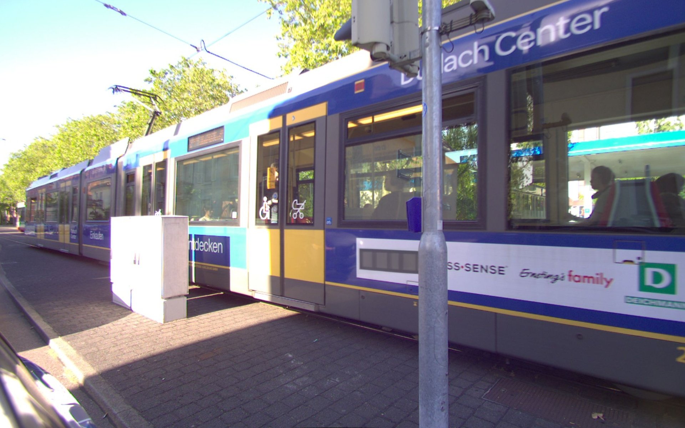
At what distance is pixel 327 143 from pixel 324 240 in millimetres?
1094

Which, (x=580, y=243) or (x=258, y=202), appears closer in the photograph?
(x=580, y=243)

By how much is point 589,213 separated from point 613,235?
0.21 meters

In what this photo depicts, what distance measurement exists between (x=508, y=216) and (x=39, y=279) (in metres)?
10.2

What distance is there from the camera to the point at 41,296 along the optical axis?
21.5 ft

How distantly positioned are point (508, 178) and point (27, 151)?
8720 centimetres

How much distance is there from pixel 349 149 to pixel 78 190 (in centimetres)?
960

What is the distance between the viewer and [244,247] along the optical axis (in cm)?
514

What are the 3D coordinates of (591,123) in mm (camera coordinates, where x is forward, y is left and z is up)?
(4515, -3226, 1095)

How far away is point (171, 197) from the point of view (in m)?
7.34

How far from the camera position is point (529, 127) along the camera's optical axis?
267 cm

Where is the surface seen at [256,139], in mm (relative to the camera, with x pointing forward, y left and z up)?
(5316, 1209, 1056)

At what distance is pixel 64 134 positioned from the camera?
50.7m

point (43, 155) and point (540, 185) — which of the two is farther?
point (43, 155)

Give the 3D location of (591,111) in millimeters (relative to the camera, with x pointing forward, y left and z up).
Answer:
(4315, -3085, 1193)

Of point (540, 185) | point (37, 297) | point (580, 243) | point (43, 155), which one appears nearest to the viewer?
point (580, 243)

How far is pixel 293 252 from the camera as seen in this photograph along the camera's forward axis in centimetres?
446

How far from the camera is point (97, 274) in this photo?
352 inches

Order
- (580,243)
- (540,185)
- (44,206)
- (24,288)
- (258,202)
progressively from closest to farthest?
(580,243) → (540,185) → (258,202) → (24,288) → (44,206)

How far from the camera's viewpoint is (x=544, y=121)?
109 inches

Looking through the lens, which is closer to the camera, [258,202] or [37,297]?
[258,202]

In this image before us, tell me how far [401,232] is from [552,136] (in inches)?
57.5

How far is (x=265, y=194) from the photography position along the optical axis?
492 centimetres
